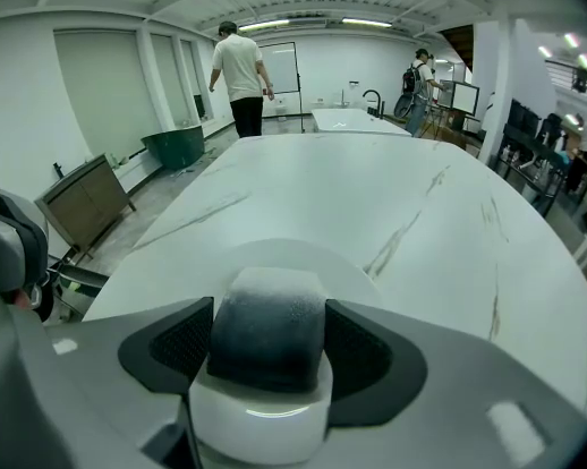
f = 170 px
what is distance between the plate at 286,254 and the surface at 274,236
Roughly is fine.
33 mm
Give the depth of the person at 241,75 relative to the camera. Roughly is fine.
1226 mm
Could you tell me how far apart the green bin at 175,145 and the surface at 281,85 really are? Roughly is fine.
2163 mm
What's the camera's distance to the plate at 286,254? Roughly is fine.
154 mm
